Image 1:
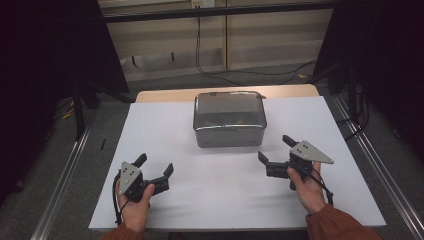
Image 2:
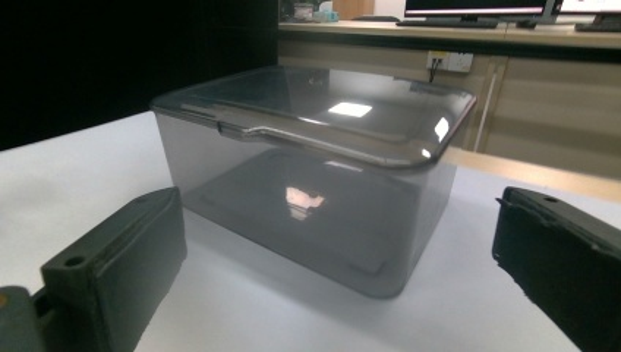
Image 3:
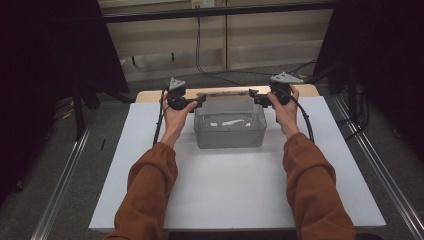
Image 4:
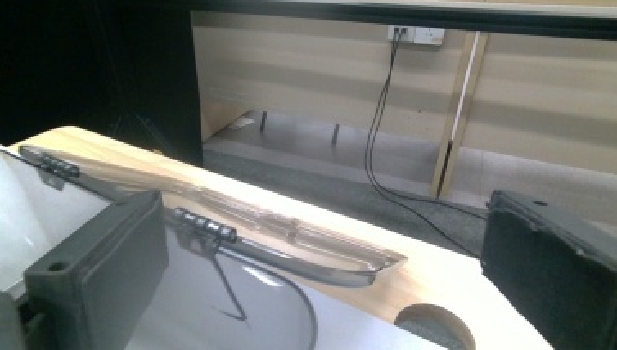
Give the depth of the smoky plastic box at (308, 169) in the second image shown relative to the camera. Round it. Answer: In camera coordinates, the smoky plastic box at (308, 169) in the second image shown has a depth of 19 cm.
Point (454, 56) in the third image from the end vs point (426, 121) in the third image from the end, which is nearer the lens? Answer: Comparing point (454, 56) in the third image from the end and point (426, 121) in the third image from the end, the smaller distance from the camera belongs to point (426, 121) in the third image from the end.
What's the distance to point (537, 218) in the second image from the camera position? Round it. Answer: Along the camera's viewing axis, point (537, 218) in the second image is 7 cm out.
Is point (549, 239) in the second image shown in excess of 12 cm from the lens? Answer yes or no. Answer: no
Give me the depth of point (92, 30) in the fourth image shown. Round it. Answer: The distance between the lens and point (92, 30) in the fourth image shown is 122 cm.
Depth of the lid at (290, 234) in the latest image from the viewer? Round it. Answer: In camera coordinates, the lid at (290, 234) in the latest image has a depth of 31 cm.
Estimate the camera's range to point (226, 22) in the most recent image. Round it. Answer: The z-distance from the camera to point (226, 22) in the most recent image is 140 cm.
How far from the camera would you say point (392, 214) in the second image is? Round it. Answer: From where the picture was taken, point (392, 214) in the second image is about 17 cm away.
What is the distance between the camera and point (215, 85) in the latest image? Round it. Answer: As far as I can tell, point (215, 85) in the latest image is 159 cm from the camera.
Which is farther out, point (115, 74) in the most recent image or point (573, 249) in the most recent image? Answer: Depth comparison of point (115, 74) in the most recent image and point (573, 249) in the most recent image: the farther is point (115, 74) in the most recent image.
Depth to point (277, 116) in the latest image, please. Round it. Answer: The range from the camera to point (277, 116) in the latest image is 209 cm.
